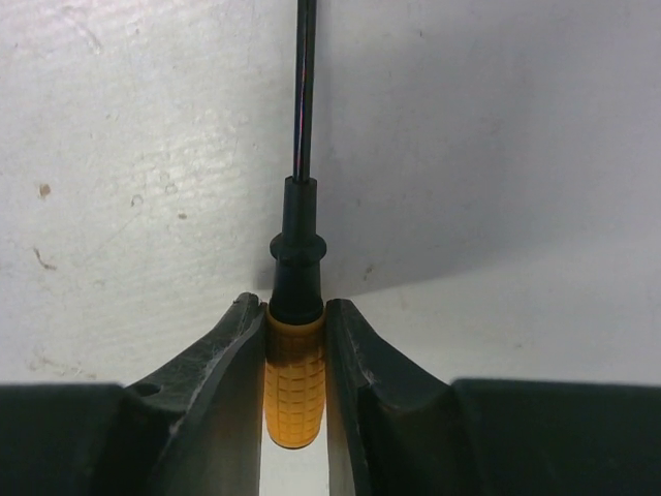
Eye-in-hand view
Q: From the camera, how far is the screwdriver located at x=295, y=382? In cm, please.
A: 13.3 cm.
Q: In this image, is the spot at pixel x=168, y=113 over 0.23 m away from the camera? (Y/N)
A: N.
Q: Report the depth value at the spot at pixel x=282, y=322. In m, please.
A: 0.126 m.
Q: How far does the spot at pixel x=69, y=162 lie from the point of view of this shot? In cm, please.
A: 12.7 cm.
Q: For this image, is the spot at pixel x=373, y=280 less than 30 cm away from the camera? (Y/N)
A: Y.
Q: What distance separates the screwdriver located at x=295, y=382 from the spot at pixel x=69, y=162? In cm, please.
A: 9.3 cm.
